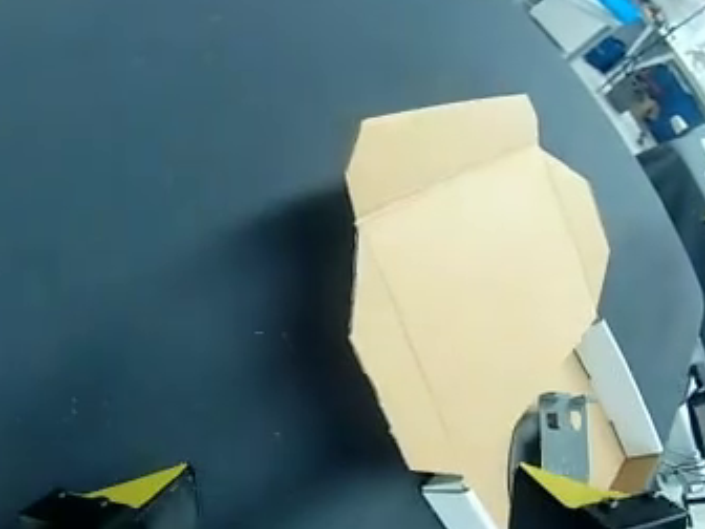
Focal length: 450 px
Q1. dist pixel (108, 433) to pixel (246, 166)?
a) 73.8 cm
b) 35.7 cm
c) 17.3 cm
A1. c

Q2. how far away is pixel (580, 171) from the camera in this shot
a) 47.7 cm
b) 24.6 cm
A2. a

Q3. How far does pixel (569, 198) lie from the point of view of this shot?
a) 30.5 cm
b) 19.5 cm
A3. a

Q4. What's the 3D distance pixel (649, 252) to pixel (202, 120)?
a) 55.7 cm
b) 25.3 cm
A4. a

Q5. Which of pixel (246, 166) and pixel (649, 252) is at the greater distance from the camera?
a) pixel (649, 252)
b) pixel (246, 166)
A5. a

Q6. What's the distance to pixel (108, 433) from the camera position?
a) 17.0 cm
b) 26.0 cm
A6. a

